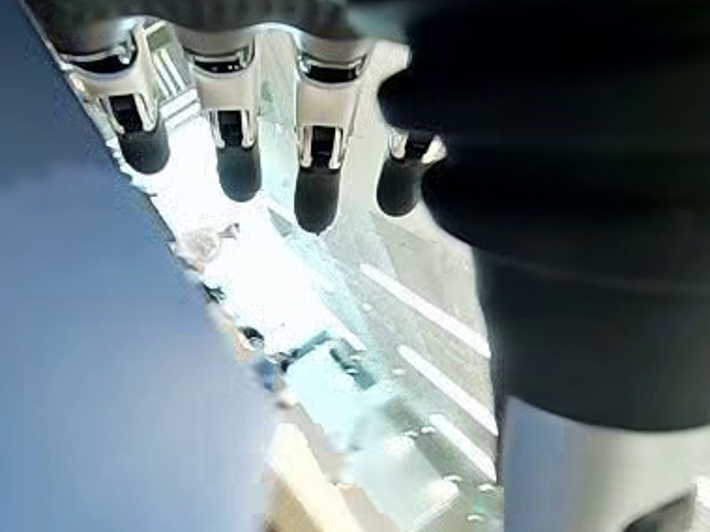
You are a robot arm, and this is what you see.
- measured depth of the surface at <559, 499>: 3.8 inches
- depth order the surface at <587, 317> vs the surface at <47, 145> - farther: The surface at <47, 145>
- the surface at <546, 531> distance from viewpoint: 4.1 inches
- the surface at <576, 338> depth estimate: 2.7 inches
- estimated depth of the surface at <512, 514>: 4.2 inches
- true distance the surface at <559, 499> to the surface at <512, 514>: 0.6 inches
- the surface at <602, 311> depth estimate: 2.5 inches
